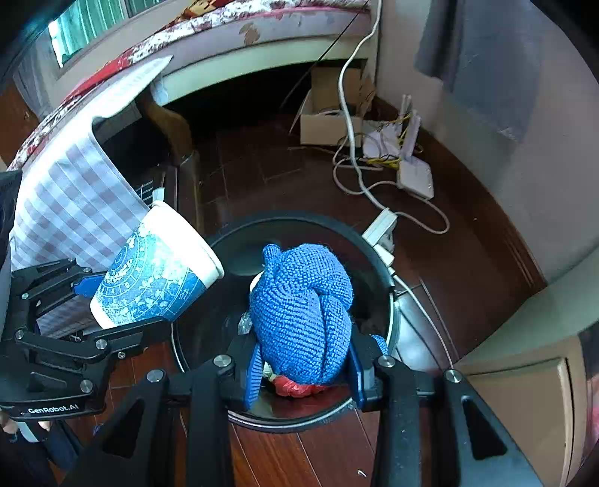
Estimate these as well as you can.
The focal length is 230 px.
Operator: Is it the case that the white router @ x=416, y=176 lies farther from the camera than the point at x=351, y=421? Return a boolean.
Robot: True
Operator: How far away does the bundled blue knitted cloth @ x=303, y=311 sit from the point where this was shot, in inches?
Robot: That's 3.3 in.
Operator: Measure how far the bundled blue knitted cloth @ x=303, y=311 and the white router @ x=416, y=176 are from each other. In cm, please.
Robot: About 62.6 cm, straight-line.
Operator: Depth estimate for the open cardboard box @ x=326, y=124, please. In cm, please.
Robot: Looks like 62.0 cm.
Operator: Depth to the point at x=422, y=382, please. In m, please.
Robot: About 0.063 m.
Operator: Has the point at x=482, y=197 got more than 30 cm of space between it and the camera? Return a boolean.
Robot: True
